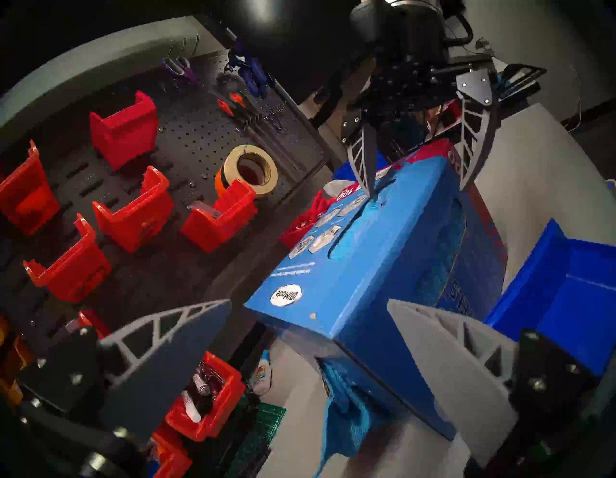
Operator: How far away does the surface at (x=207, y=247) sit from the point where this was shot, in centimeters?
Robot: 47.0 cm.
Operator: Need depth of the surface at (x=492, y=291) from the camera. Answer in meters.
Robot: 0.234 m.
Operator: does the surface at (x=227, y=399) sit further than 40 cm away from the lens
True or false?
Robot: False.
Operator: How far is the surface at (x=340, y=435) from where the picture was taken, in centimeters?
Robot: 17.7 cm.
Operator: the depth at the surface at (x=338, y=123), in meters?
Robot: 1.060 m.
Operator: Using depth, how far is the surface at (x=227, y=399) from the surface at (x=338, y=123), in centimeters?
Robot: 110.9 cm.
